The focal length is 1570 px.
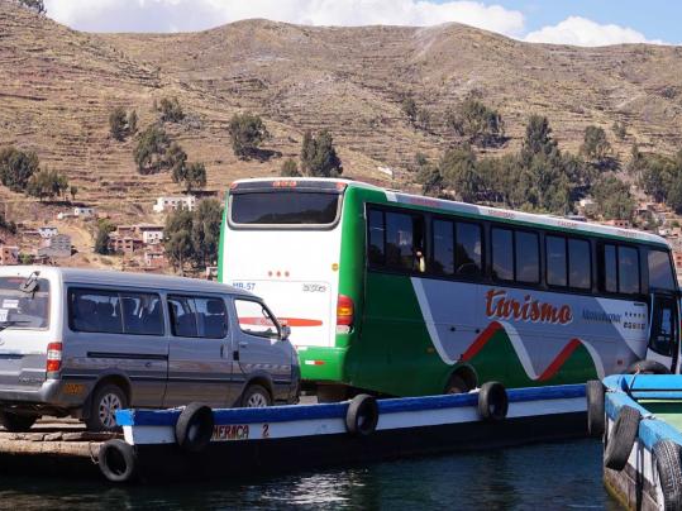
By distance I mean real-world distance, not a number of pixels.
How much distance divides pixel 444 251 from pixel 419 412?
3497mm

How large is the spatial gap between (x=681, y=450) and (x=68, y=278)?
8.69 meters

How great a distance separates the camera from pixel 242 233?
24.7 metres

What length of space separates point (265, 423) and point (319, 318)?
12.8 feet

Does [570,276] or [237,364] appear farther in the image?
[570,276]

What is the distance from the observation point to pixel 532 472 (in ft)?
74.6

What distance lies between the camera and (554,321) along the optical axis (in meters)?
28.2

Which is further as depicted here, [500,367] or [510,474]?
[500,367]

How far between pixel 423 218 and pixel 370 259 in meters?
1.74

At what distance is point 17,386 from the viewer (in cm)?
1896

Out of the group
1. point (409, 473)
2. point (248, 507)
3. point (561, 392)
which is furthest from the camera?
point (561, 392)

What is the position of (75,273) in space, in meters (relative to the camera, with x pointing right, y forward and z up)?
(-3.21, 18.94, -0.22)

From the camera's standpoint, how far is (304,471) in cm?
2130

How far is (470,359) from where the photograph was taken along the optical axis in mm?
26272

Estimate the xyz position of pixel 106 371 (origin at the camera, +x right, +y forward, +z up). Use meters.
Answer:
(-2.87, 19.21, -1.42)

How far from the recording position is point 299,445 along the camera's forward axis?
821 inches

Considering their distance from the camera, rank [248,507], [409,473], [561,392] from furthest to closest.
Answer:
[561,392]
[409,473]
[248,507]

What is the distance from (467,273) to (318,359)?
3.74 m

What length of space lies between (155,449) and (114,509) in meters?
1.01

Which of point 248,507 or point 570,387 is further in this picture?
point 570,387

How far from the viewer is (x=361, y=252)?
23532 mm

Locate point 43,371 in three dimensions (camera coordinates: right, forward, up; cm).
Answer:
(-355, 1871, -138)

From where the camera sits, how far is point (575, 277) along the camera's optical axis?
2873cm
